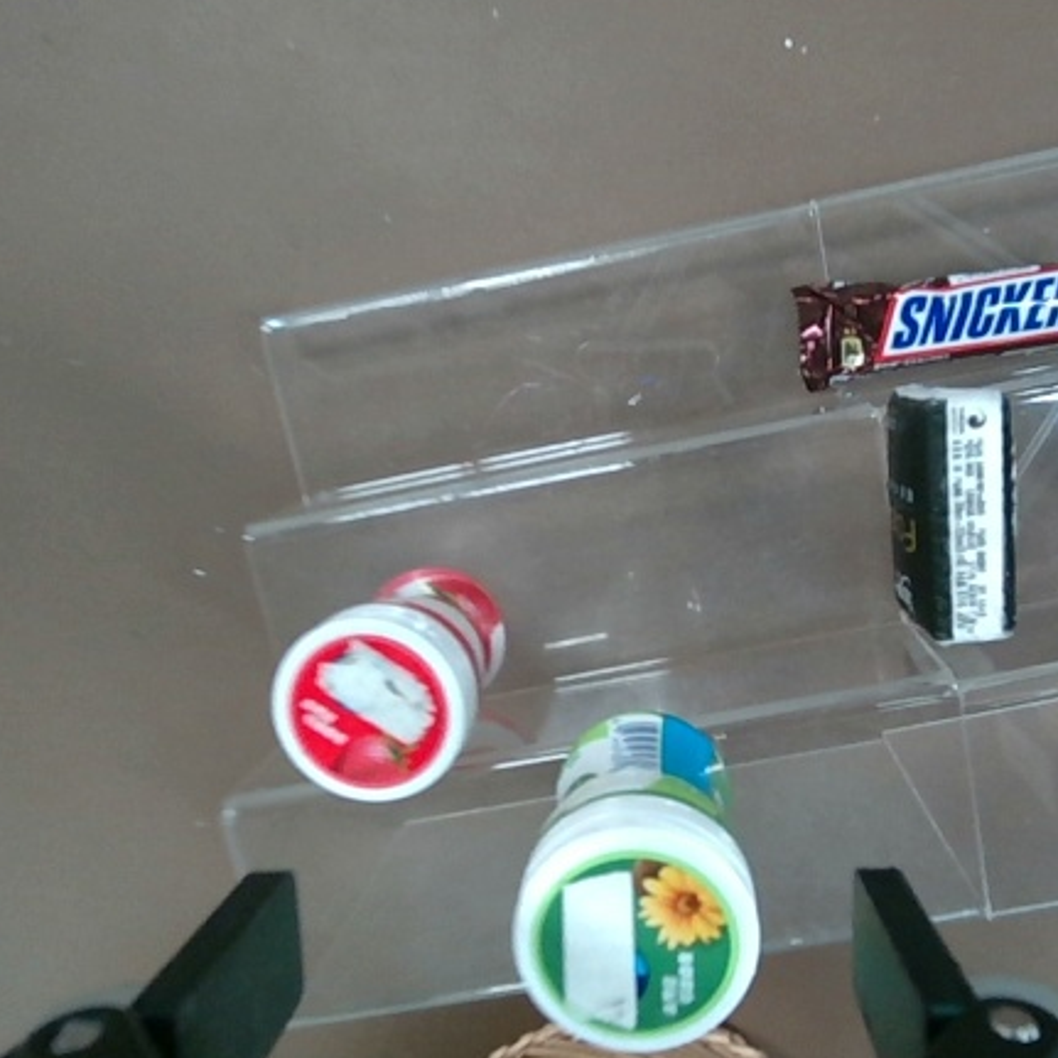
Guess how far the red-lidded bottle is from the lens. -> around 10.3 in
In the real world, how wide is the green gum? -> around 2.0 in
